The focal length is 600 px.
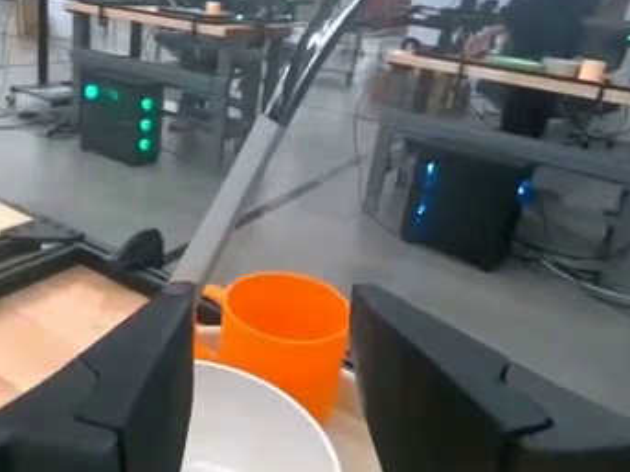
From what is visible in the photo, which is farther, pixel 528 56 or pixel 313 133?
pixel 313 133

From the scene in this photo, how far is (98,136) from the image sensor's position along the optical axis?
3.309 meters

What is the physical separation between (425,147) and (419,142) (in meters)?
0.072

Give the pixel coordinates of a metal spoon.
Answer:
(256, 151)

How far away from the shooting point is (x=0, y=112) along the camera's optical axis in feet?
11.920

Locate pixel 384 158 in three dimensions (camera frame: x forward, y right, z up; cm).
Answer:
(323.5, 35.4, 41.2)

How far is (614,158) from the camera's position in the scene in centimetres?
299.9

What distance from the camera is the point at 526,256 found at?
122.74 inches

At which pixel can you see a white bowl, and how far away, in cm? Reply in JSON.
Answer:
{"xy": [248, 458], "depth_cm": 31.1}

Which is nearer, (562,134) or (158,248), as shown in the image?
(158,248)

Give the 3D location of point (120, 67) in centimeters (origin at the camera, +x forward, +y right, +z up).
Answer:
(327.6, -112.8, 98.1)

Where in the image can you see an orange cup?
[274, 325]

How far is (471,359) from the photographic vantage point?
79mm

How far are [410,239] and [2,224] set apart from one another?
2572 millimetres

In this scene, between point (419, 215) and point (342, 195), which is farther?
point (342, 195)

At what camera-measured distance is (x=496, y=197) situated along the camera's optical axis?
2793 mm

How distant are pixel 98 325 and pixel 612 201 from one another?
3447mm

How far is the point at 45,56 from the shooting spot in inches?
146.09

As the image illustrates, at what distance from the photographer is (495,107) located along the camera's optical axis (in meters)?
3.219

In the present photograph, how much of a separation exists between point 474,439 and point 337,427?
0.377 metres
